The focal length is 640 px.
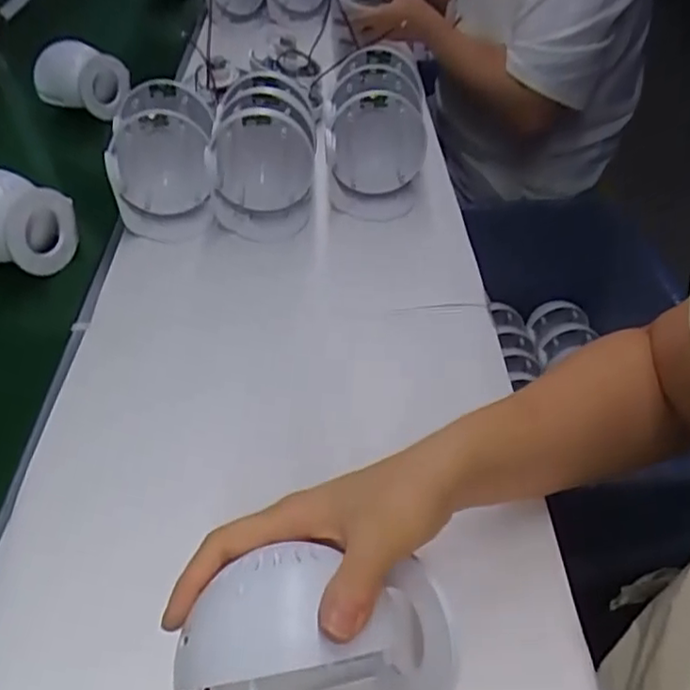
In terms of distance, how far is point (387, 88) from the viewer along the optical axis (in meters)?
0.673

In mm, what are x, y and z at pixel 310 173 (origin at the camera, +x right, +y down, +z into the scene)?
(-37, -181, 681)

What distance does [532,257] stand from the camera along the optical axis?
1.111 m

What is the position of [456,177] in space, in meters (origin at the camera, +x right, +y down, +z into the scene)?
(0.173, -0.260, 0.997)

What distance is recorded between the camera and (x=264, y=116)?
24.92 inches

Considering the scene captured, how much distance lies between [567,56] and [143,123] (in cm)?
49.8

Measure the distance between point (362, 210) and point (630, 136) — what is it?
0.609 metres

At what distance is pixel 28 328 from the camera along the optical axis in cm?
71.4

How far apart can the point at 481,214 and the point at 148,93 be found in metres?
0.543

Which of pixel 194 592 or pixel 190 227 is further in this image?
pixel 190 227

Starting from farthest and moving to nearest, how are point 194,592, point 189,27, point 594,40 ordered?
point 189,27 → point 594,40 → point 194,592

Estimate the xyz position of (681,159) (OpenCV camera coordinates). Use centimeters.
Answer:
(66.6, -36.7, 125.9)

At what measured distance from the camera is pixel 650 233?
48.57 inches

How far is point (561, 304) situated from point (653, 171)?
0.330 metres

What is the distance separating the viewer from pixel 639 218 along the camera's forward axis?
1.198 metres

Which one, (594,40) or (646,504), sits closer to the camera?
(646,504)

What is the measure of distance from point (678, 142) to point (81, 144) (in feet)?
3.529

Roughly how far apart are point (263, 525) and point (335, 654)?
3.12 inches

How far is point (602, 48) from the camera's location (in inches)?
31.75

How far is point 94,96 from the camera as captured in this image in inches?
36.44

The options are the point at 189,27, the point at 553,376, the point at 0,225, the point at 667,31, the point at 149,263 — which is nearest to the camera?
the point at 553,376

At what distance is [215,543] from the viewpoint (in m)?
0.318

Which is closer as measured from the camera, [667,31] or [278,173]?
[278,173]
